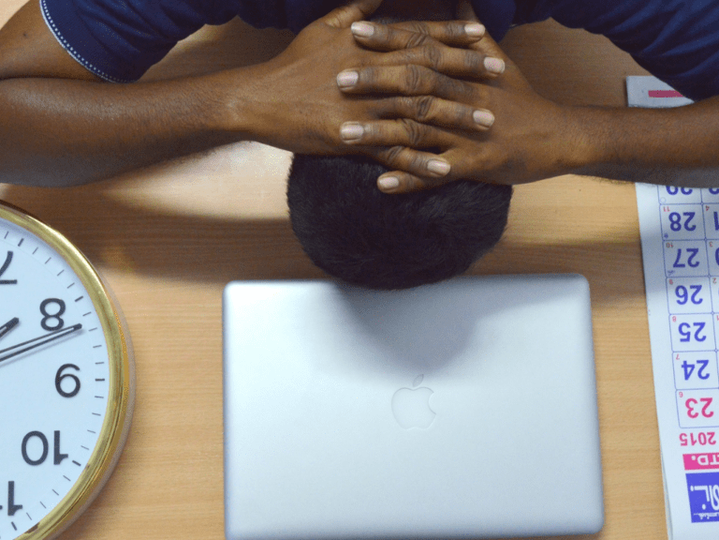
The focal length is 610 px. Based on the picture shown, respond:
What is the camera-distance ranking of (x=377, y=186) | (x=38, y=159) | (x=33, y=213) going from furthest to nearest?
1. (x=33, y=213)
2. (x=38, y=159)
3. (x=377, y=186)

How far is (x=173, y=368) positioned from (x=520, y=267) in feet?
1.36

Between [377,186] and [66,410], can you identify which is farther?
[66,410]

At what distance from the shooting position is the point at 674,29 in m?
0.59

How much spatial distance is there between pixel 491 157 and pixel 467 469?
32 cm

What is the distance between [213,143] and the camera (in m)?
0.58

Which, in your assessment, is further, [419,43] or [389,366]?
[389,366]

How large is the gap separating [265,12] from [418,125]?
22 cm

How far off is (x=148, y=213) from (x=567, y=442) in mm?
533

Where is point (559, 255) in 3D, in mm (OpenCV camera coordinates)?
(237, -17, 716)

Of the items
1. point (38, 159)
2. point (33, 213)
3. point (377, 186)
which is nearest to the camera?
point (377, 186)

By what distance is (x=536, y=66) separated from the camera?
74cm

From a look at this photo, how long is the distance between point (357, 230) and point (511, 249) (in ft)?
0.91

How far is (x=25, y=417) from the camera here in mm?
642

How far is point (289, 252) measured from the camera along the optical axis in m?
0.70

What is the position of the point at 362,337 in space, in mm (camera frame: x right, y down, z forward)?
(4, 72, 641)

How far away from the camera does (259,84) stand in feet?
1.76

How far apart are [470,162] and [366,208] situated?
10cm

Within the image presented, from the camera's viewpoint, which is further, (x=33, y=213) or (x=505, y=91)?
(x=33, y=213)

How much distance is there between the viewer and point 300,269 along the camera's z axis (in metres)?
0.70

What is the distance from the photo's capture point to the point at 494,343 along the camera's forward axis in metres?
0.65

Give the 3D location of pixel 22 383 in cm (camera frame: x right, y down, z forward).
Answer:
(-35, 12, 65)

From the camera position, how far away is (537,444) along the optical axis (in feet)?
2.09
